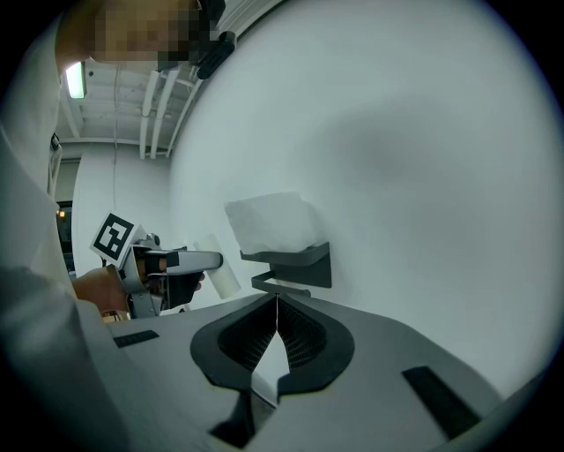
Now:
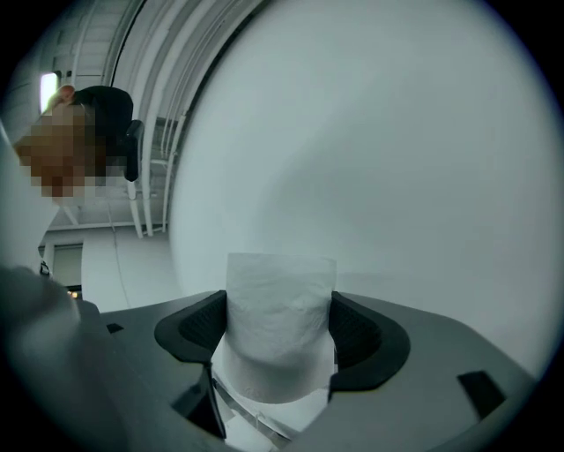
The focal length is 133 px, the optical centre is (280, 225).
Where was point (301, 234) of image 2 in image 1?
[332, 168]
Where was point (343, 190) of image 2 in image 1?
[374, 147]
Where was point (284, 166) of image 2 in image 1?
[334, 116]
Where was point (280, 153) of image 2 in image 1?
[334, 106]
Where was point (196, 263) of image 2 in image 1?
[204, 187]
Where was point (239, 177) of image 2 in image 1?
[286, 112]
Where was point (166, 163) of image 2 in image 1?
[192, 86]
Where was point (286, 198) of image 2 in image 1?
[328, 139]
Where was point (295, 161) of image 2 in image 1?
[345, 116]
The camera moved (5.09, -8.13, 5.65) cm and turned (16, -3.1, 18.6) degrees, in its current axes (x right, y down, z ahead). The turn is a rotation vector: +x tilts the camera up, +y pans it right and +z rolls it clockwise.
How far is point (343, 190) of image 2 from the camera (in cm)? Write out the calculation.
In image 1: (374, 147)
Lens distortion: too large to triangulate
Depth ≈ 15.2 cm
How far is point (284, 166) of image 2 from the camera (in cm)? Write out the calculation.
In image 1: (334, 116)
Lens distortion: too large to triangulate
Depth ≈ 21.0 cm
